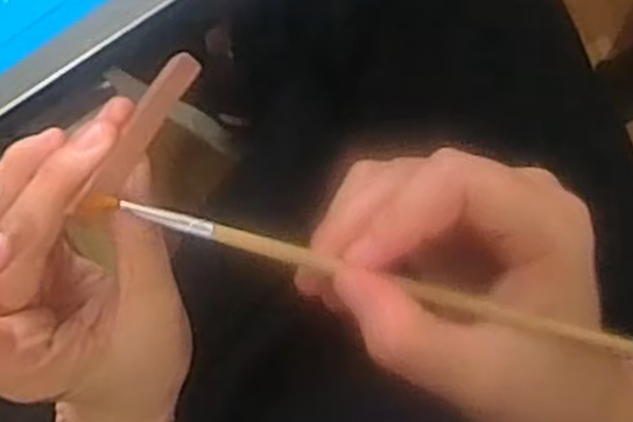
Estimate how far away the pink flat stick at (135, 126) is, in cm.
24.5
